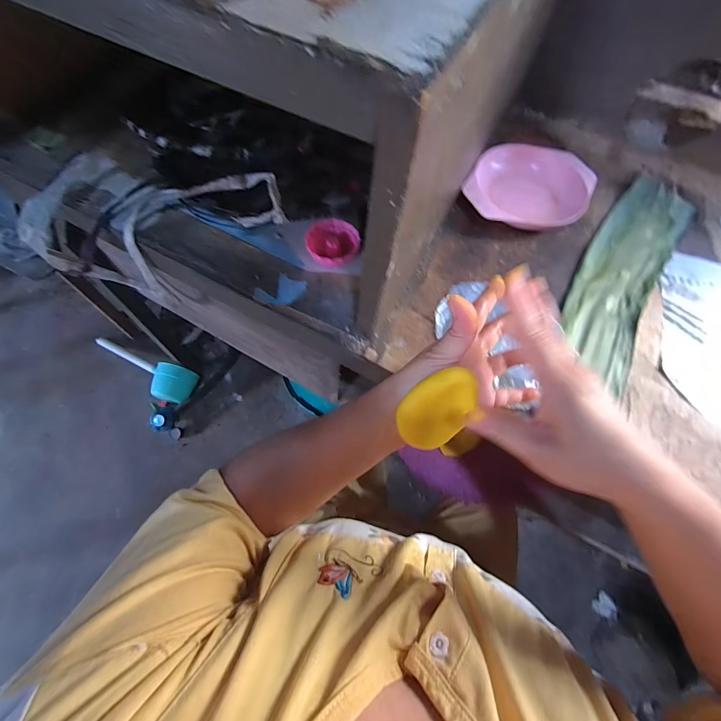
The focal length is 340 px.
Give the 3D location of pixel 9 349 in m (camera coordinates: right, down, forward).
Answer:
(-1.252, -0.039, 1.228)

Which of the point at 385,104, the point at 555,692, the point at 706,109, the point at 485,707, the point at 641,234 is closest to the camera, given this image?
the point at 385,104

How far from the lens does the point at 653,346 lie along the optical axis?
1.278 ft

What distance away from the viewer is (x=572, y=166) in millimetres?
465

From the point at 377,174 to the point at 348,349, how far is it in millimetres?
194

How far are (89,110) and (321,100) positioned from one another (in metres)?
0.469

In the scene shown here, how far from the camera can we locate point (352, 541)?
1.009 feet

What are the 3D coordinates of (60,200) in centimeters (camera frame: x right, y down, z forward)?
(-35.8, -19.0, 41.0)

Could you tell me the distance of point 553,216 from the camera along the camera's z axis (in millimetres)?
444

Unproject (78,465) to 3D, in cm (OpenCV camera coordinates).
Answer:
(-84.6, 31.6, 103.1)

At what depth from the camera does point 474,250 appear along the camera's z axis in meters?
0.434

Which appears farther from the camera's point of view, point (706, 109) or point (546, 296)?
point (706, 109)

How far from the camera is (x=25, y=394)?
1079 millimetres

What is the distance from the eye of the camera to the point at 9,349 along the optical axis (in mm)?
1228

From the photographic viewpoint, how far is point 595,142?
542 mm

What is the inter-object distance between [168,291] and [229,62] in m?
0.359

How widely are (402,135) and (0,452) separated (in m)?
1.431

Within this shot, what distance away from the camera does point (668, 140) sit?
55.2 cm

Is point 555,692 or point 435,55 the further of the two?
point 555,692

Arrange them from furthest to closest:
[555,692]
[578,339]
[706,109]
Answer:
[706,109] > [578,339] > [555,692]

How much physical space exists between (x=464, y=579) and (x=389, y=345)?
0.221m

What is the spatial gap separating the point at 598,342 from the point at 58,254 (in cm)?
65.9

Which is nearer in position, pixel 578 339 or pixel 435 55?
pixel 435 55
